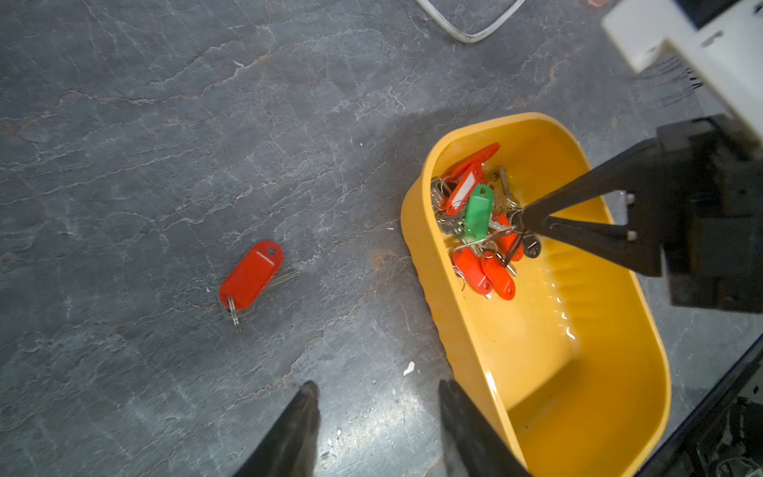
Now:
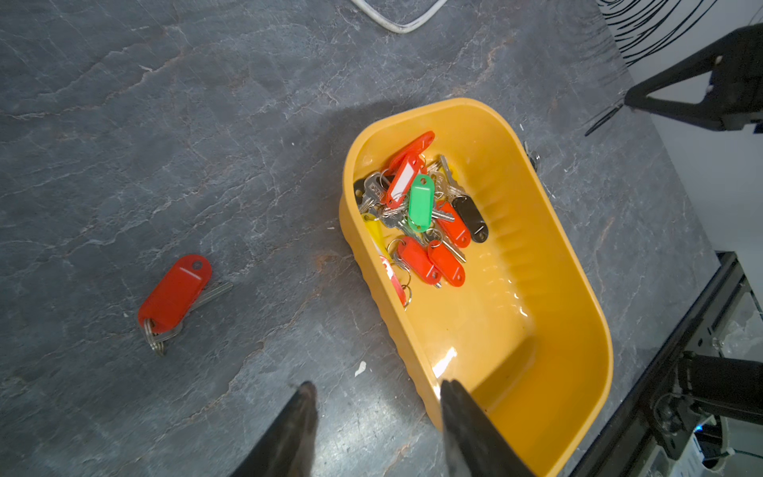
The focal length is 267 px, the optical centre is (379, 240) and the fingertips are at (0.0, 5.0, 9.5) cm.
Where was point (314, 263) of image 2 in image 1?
[373, 260]
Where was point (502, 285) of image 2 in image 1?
[551, 304]
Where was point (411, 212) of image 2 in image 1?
[468, 220]
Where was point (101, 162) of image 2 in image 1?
[196, 148]
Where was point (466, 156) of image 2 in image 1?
[527, 169]
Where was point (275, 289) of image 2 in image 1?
[337, 282]
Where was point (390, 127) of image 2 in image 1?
[465, 136]
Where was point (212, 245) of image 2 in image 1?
[285, 233]
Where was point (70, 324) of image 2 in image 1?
[162, 292]
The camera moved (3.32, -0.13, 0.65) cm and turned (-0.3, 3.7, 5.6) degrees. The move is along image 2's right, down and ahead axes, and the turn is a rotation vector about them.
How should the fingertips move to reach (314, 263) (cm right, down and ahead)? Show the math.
Same point in image 1: (373, 260)
Lens distortion: small
Without the rotation = (373, 260) rotated by (0.3, -3.7, -5.6) degrees = (358, 260)
Disparity in x = 358 - 314 = 44 px
Pixels from centre = 358 - 379 = -21 px
Depth = (focal length * move right - pixels from centre * move ahead) / disparity = (267 * 3.32 - (-21) * 0.65) / 44 = (886.44 - (-13.65)) / 44 = 900.09 / 44 = 20.5 cm
Right of the camera ≈ -4.9 cm
Down from the camera ≈ 1.6 cm
Offset = (right, down, depth) - fingertips = (-4.9, 1.6, 20.5) - (0.0, 5.0, 9.5) = (-4.9, -3.4, 11.0) cm
Between the fingers? no
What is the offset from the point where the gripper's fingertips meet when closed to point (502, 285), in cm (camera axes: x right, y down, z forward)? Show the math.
Same point in image 1: (551, 304)
Lens distortion: small
Without the rotation = (551, 304) rotated by (0.3, -3.7, -5.6) degrees = (532, 285)
Disparity in x = 532 - 502 = 30 px
Pixels from centre = 532 - 379 = 153 px
Depth = (focal length * move right - pixels from centre * move ahead) / disparity = (267 * 3.32 - 153 * 0.65) / 30 = (886.44 - 99.45) / 30 = 786.99 / 30 = 26.2 cm
Right of the camera ≈ 12.1 cm
Down from the camera ≈ 4.1 cm
Offset = (right, down, depth) - fingertips = (12.1, 4.1, 26.2) - (0.0, 5.0, 9.5) = (12.1, -0.9, 16.7) cm
Between the fingers? no
